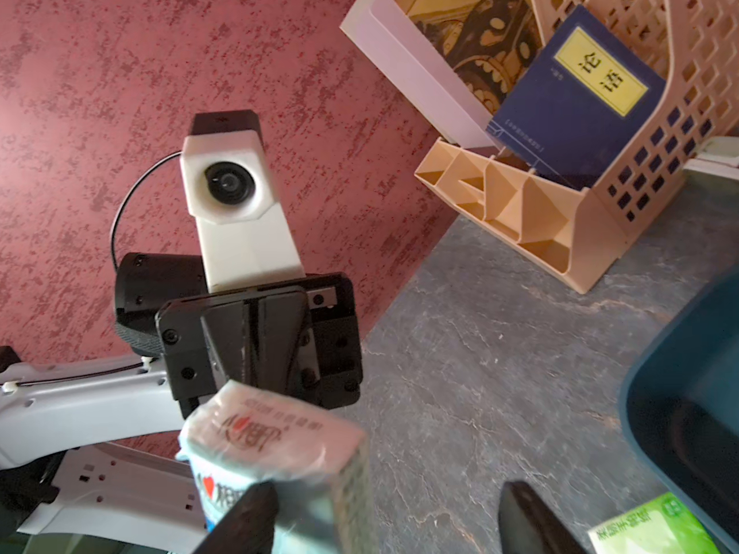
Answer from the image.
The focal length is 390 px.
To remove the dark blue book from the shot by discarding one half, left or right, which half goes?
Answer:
right
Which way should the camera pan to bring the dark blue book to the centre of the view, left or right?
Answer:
right
